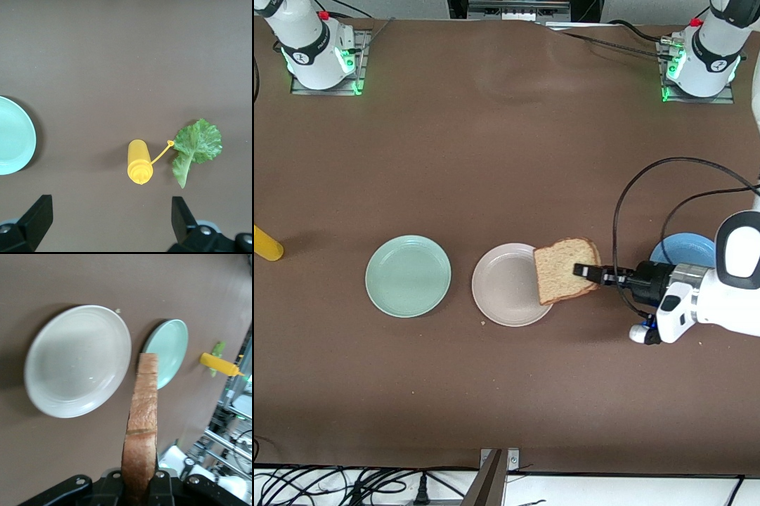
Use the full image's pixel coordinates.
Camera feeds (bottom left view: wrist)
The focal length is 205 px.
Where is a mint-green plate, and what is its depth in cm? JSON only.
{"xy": [171, 348], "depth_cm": 57.9}
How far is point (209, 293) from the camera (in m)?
0.64
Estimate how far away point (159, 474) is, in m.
0.12
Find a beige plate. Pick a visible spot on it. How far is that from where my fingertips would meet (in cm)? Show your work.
Where the fingertips would meet: pixel (142, 459), depth ≈ 16.4 cm
Beige plate: pixel (77, 362), depth ≈ 33.9 cm
Forward = object depth - fingertip depth = 33.9 - 16.4 = 17.5 cm
Right of the fingertips ≈ -12.1 cm
Down from the fingertips ≈ -9.5 cm
Total distance = √(forward² + right² + down²) = √(17.5² + (-12.1)² + (-9.5)²) = 23.3 cm
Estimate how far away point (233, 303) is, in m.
0.87
